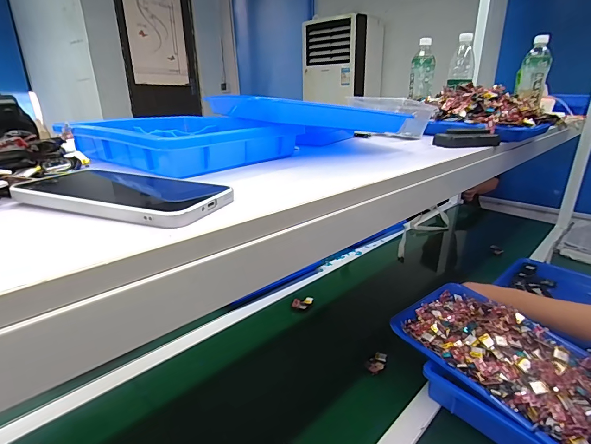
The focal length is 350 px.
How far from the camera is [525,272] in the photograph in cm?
93.8

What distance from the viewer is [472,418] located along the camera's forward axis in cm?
52.7

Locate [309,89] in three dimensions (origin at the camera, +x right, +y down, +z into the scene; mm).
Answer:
(103, -907, 2362)

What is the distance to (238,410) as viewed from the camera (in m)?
0.635

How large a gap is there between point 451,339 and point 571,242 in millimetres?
823

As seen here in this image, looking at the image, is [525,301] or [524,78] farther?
[524,78]

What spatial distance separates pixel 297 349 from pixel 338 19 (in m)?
2.053

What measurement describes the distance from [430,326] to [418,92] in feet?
2.128

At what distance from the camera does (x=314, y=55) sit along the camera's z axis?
231.6 cm

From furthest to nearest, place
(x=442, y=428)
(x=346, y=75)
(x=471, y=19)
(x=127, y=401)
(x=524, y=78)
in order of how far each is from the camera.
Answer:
(x=346, y=75) → (x=471, y=19) → (x=524, y=78) → (x=127, y=401) → (x=442, y=428)

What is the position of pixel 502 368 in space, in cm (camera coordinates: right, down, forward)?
(32.5, 23.0, 53.0)

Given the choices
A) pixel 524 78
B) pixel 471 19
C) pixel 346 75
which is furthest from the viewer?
pixel 346 75

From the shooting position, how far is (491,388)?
0.514 meters

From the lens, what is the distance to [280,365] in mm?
713

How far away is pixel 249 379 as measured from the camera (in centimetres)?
68.7

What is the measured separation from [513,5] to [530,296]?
5.493 feet

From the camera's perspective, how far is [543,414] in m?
0.470

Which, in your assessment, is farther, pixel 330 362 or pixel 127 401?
pixel 330 362

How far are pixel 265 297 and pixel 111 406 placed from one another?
1.312ft

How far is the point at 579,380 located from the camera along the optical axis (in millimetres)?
502

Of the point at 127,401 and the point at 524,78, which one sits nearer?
the point at 127,401

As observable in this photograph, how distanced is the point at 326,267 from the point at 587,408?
65.6cm

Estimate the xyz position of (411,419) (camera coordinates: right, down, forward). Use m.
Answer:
(0.189, 0.319, 0.552)
